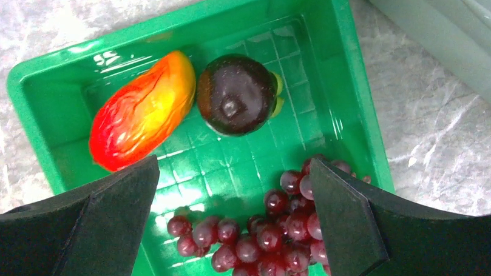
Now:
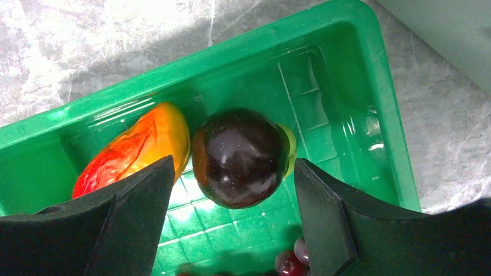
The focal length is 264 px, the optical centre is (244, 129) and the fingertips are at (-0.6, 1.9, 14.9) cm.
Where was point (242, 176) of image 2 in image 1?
[241, 102]
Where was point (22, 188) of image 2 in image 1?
[52, 116]
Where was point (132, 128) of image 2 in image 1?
[147, 70]
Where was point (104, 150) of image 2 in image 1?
[124, 86]
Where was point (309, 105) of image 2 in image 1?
[294, 66]
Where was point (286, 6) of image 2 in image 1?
out of view
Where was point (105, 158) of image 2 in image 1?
[125, 90]
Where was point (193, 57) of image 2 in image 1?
[206, 2]
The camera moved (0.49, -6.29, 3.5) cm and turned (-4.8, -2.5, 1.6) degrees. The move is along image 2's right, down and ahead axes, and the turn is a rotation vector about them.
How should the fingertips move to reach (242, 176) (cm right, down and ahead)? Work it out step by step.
Match in image 1: (241, 102)
Lens distortion: small
Without the rotation = (241, 102) rotated by (4.8, 2.5, -1.6) degrees = (251, 79)
Disparity in y = 79 − 176 = -97 px
Pixels from centre = 79 − 129 = -50 px
Depth = (focal length × move down − pixels from centre × move ahead) ÷ disparity = (264 × (-6.29) − (-50) × 3.5) ÷ (-97) = (-1660.56 − (-175)) ÷ (-97) = -1485.56 ÷ (-97) = 15.3 cm
Right of the camera = (x − centre x) × depth ÷ focal length = (242 − 244) × 15.3 ÷ 264 = -0.1 cm
Down from the camera = (y − centre y) × depth ÷ focal length = (176 − 129) × 15.3 ÷ 264 = 2.7 cm
Offset = (right, down, depth) − fingertips = (-0.1, 2.7, 15.3) − (-0.6, 1.9, 14.9) = (0.5, 0.8, 0.4) cm
Between the fingers? yes
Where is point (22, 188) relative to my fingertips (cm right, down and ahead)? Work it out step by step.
Match in image 1: (52, 116)
Lens distortion: small
Without the rotation = (52, 116) rotated by (4.8, 2.5, -1.6) degrees = (67, 100)
Disparity in y = 100 − 188 = -88 px
Pixels from centre = 100 − 129 = -29 px
Depth = (focal length × move down − pixels from centre × move ahead) ÷ disparity = (264 × (-6.29) − (-29) × 3.5) ÷ (-88) = (-1660.56 − (-101.5)) ÷ (-88) = -1559.06 ÷ (-88) = 17.7 cm
Right of the camera ≈ -15.1 cm
Down from the camera ≈ 4.0 cm
Offset = (right, down, depth) − fingertips = (-15.1, 4.0, 17.7) − (-0.6, 1.9, 14.9) = (-14.5, 2.1, 2.8) cm
Between the fingers? no
